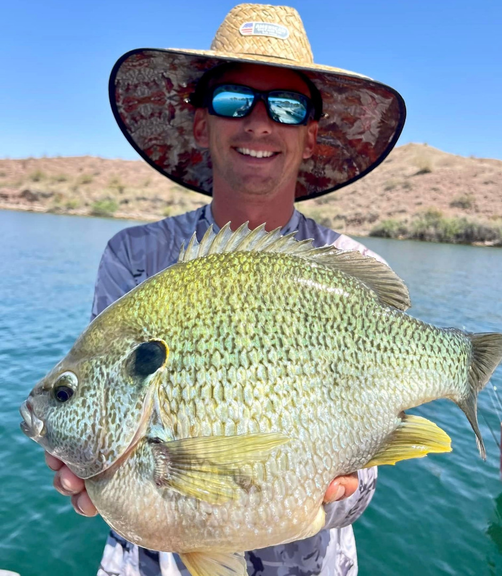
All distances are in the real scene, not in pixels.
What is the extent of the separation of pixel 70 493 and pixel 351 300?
124cm

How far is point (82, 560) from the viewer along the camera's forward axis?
395 centimetres

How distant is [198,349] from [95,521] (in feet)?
12.4

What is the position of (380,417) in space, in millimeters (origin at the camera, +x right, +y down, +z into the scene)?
(445, 446, 1560)

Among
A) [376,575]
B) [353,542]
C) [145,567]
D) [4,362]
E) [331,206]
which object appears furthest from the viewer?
[331,206]

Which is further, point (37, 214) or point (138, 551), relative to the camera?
point (37, 214)

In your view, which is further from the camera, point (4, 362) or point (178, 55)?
point (4, 362)

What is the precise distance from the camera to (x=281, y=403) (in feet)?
4.75

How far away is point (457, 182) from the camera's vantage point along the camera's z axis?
5094 cm

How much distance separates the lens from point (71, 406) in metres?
1.55

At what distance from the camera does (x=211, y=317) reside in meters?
1.57

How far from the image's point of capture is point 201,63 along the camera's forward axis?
2596 millimetres

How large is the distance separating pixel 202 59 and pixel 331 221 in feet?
134

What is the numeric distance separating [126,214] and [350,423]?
45475mm

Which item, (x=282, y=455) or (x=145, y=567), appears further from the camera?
(x=145, y=567)

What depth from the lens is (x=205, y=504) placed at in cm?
141

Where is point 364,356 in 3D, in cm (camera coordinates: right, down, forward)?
(39, 24, 158)

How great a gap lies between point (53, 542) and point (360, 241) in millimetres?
30791

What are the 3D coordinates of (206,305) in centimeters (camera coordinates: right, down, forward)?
(-16, 6, 160)

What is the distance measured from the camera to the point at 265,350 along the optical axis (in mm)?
1513

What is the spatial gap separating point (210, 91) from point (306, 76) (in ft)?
1.83

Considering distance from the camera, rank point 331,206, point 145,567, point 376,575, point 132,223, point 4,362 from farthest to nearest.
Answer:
point 331,206 > point 132,223 > point 4,362 > point 376,575 > point 145,567

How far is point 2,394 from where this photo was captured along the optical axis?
6578mm
